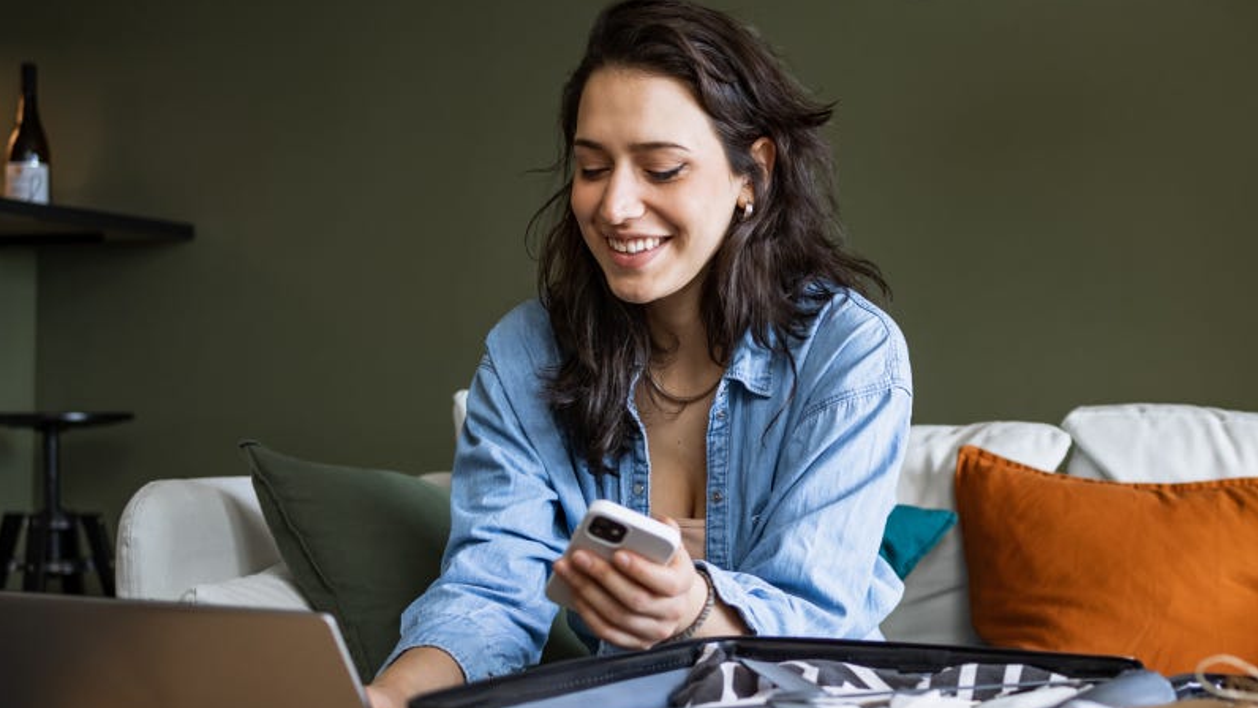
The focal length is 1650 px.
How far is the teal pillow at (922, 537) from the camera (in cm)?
226.6
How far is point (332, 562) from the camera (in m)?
2.102
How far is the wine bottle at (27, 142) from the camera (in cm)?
393.2
